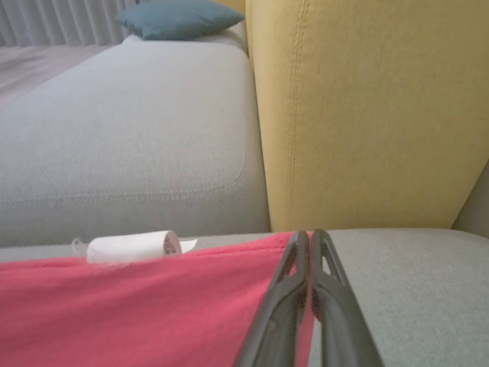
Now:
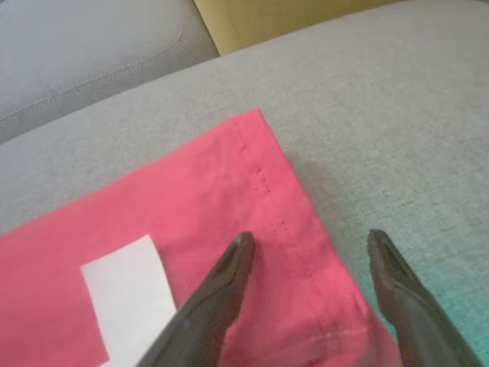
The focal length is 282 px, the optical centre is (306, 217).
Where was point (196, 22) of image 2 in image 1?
[256, 162]
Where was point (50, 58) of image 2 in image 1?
[112, 157]
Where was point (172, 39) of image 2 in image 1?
[229, 178]
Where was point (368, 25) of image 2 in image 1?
[419, 273]
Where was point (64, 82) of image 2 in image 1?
[114, 187]
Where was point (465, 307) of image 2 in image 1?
out of view
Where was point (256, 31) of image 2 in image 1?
[309, 207]
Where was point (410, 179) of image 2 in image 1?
out of view
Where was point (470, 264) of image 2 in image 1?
out of view
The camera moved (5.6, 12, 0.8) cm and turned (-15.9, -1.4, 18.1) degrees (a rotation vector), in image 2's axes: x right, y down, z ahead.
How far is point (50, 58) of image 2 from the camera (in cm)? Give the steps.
Match in image 1: (112, 157)
Lens distortion: too large to triangulate
Estimated depth ≈ 38.3 cm
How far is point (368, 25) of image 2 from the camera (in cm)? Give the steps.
Match in image 1: (419, 273)
Lens distortion: small
Without the rotation = (419, 273) rotated by (15.9, 1.4, -18.1) degrees = (427, 156)
Shift in y = 156 - 25 = 131 px
Pixels from centre = 156 - 217 = -61 px
Depth = (focal length · move down - pixels from centre · move ahead) / shift = (282 · 12 - (-61) · 0.8) / 131 = (3384 - (-48.8)) / 131 = 3432.8 / 131 = 26.2 cm
